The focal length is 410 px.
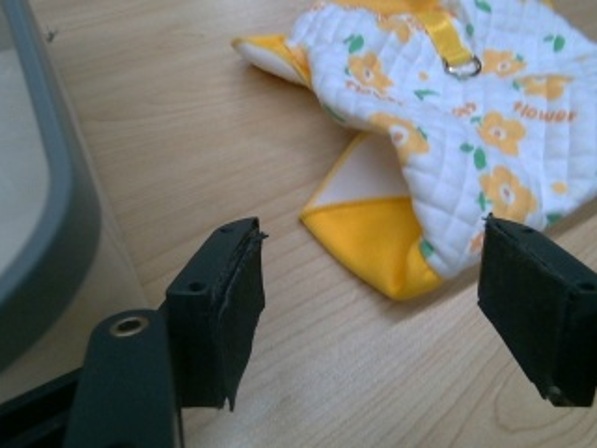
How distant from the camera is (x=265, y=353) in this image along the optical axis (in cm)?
15.6

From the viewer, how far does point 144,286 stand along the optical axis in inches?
6.87

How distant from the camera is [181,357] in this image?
0.237ft

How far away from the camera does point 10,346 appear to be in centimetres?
7.8

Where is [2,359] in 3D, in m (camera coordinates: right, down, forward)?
(-0.054, 0.025, 0.078)

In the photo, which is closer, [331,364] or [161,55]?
[331,364]

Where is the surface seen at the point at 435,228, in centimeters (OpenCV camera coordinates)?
(5.3, 0.2, 15.2)

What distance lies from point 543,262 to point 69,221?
94 millimetres

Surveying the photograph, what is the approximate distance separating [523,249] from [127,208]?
174 millimetres

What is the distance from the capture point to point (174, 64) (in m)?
0.264

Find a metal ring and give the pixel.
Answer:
[463,64]

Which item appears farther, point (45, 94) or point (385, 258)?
point (385, 258)

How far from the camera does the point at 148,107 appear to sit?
0.240 m

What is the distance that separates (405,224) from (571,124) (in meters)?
0.098

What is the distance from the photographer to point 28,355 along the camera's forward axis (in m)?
0.082

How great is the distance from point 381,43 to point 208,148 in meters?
0.112

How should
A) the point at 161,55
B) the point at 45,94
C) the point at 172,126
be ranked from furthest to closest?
the point at 161,55
the point at 172,126
the point at 45,94

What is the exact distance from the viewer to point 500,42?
0.818 feet
